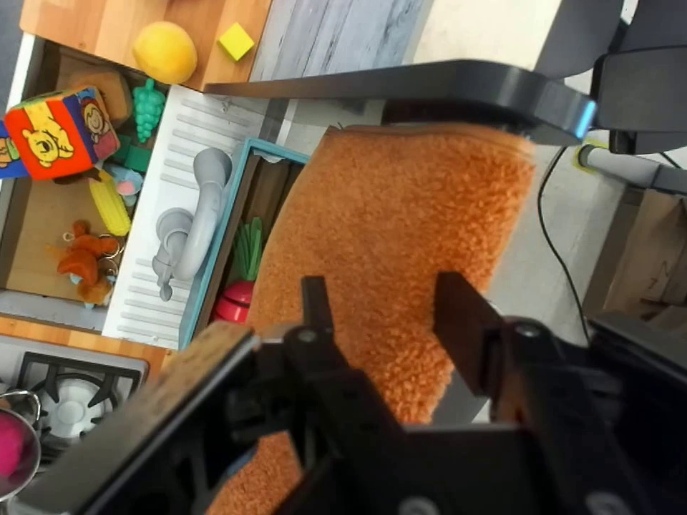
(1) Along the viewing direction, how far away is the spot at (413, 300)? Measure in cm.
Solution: Around 17.6 centimetres.
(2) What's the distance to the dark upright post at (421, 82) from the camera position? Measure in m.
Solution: Looks like 0.171 metres.
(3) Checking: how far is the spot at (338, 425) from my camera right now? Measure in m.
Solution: It's 0.086 metres away.
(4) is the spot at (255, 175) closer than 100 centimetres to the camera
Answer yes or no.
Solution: yes
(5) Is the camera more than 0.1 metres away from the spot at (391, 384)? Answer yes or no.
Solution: yes
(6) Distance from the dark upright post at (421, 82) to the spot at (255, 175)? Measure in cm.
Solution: approx 34.2 centimetres
